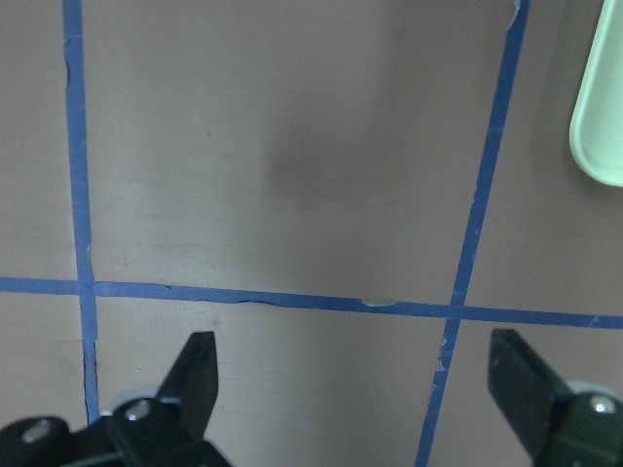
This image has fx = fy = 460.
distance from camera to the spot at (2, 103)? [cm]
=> Close to 24.6 cm.
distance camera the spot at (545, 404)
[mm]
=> That's 108 mm.
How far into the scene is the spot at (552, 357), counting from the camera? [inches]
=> Somewhere near 12.4 in.
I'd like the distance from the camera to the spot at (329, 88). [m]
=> Its depth is about 0.253 m.
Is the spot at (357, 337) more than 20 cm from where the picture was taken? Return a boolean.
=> True
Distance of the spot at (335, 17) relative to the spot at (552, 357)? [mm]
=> They're about 263 mm apart.
